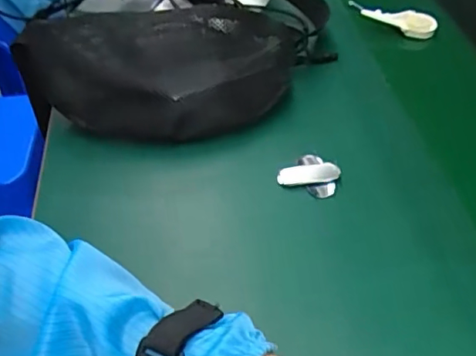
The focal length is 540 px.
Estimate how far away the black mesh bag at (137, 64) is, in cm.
59.0
